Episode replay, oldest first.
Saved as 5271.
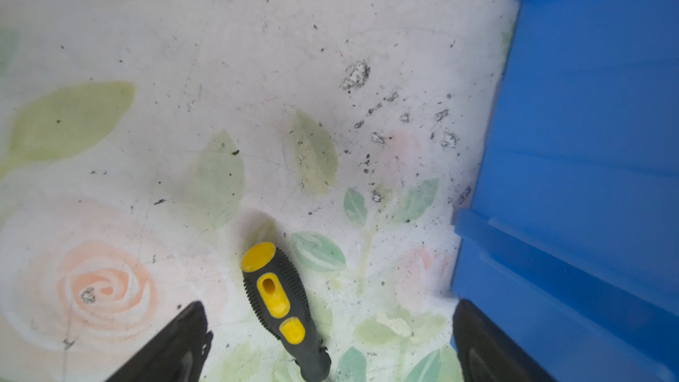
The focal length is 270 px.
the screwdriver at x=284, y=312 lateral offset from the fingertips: Left: 2.2 cm
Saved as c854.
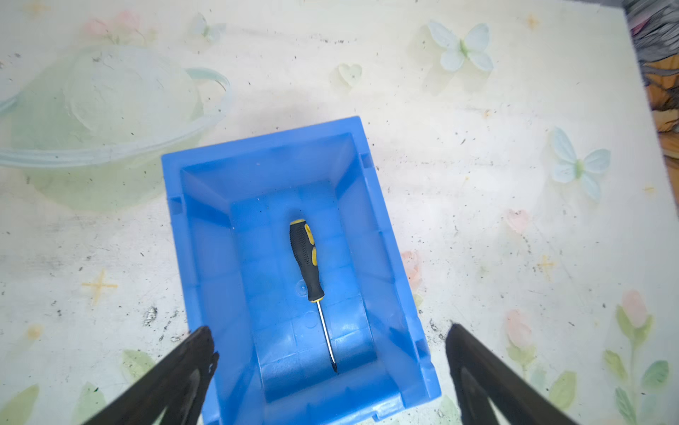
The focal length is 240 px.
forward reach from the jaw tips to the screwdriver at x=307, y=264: 14.1 cm
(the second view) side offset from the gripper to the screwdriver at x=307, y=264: Left: 2.4 cm
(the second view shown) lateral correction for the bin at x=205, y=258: Left
